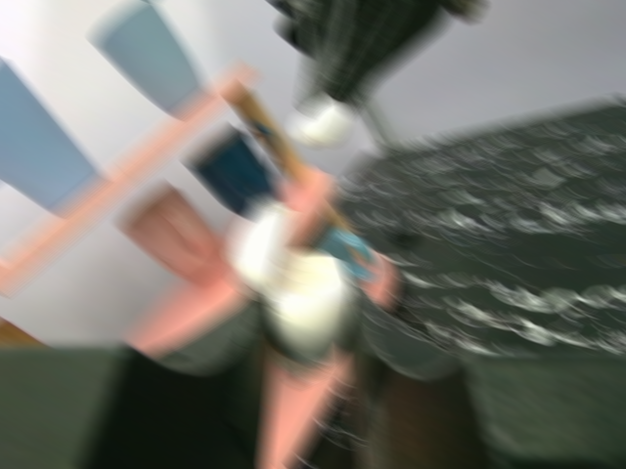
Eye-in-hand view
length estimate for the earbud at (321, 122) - 2.3 cm
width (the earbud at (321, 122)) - 1.6 cm
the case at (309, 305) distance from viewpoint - 10.7 cm
